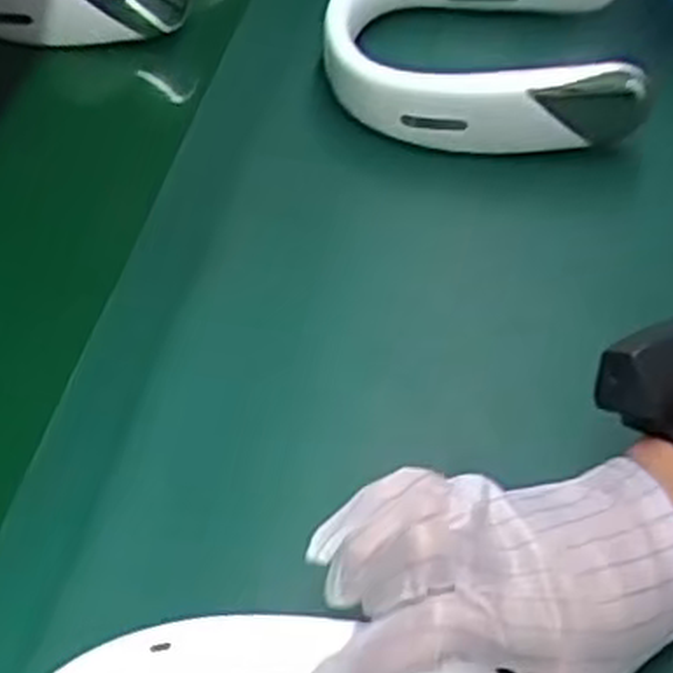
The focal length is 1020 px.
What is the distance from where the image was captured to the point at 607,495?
0.433 meters

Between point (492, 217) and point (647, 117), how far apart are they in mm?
114

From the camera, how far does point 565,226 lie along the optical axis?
0.693 meters

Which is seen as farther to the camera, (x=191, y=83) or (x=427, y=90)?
(x=191, y=83)

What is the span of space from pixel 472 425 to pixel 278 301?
19.0 centimetres

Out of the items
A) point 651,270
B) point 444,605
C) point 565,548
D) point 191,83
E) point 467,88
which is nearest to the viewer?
point 444,605

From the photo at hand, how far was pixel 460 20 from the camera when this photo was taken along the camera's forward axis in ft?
2.518

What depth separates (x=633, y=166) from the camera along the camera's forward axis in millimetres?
686

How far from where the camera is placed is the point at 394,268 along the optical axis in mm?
683

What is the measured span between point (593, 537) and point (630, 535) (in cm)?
1.7

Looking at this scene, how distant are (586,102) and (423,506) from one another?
14.10 inches

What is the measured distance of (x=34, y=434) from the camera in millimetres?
1370

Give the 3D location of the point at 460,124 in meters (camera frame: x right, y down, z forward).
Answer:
(0.078, -0.133, 0.653)

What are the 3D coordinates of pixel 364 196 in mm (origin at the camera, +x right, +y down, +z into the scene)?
(18, -91, 669)

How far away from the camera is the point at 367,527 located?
396 millimetres

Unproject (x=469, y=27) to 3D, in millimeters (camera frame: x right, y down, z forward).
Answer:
(98, -228, 769)

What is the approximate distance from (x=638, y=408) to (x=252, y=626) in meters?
0.185

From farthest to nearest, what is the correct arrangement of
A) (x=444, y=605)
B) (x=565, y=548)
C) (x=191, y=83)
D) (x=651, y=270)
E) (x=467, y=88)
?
(x=191, y=83) > (x=651, y=270) > (x=467, y=88) > (x=565, y=548) > (x=444, y=605)

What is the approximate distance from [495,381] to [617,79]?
0.220m

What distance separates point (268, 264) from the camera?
25.40 inches

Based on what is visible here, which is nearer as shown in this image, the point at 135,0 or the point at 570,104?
the point at 570,104

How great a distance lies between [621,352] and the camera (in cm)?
42.9
